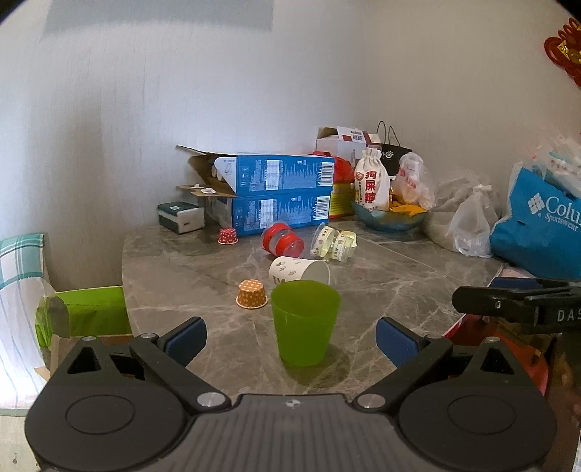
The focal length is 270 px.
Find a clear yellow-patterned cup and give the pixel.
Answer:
[334, 243]

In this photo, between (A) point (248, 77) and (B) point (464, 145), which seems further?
(B) point (464, 145)

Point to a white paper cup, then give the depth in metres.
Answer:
(298, 271), 0.391 metres

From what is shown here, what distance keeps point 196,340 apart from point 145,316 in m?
0.29

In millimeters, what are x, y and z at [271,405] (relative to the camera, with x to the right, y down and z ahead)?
(-4, 36, 58)

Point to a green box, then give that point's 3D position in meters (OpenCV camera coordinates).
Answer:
(86,312), at (-0.367, 0.101, 0.381)

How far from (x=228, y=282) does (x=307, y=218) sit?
0.38 meters

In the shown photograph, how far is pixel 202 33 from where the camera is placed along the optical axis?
2.007 ft

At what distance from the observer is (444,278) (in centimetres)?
50.9

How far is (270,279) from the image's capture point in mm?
442

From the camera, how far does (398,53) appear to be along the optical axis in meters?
0.94

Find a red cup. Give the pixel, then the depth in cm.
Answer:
(283,241), 52.6 cm

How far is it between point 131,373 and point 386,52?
4.826 feet

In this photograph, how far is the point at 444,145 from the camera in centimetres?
92.9

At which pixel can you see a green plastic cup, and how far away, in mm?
(305, 321), 258 mm

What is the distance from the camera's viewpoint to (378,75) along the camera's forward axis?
106.8 centimetres

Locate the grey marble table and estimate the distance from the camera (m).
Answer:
(203, 268), 0.512 m

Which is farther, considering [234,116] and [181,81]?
[234,116]

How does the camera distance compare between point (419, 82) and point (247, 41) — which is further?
point (419, 82)

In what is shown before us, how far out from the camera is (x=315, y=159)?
0.72 metres

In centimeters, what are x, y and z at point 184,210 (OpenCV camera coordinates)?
(-28.3, -12.3, 68.4)

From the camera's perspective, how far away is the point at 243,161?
1.982ft

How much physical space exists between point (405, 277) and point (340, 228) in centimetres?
30.7
